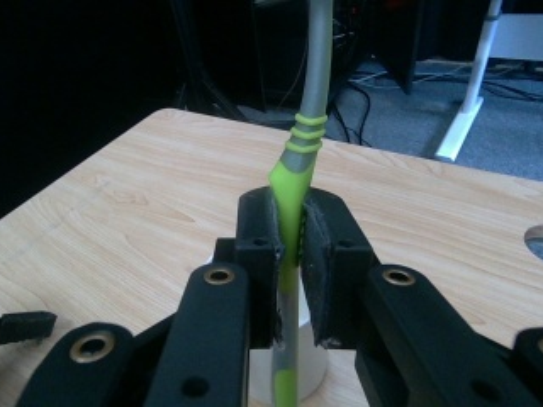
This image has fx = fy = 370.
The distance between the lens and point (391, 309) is 6 centimetres.
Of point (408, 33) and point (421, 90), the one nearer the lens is point (408, 33).
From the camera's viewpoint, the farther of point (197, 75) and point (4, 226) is point (197, 75).
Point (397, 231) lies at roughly 35 centimetres from the camera.
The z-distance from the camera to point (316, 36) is 9 centimetres.
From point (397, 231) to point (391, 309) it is 31 centimetres.
